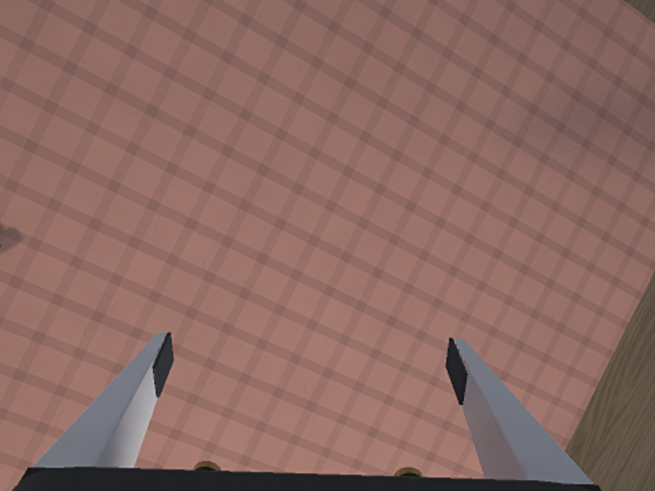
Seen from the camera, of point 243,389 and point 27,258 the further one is point 243,389.
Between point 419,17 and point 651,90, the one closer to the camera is point 419,17.
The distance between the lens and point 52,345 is 411mm.
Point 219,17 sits 422mm from the camera.
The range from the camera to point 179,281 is 435mm.
